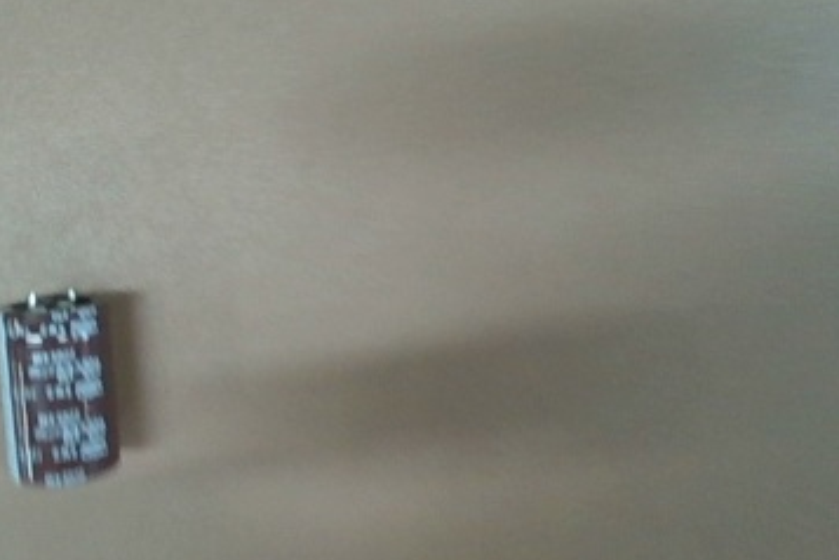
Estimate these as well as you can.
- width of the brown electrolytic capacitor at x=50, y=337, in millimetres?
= 28
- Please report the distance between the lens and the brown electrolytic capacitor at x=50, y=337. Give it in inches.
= 9.2
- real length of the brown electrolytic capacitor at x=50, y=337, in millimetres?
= 50
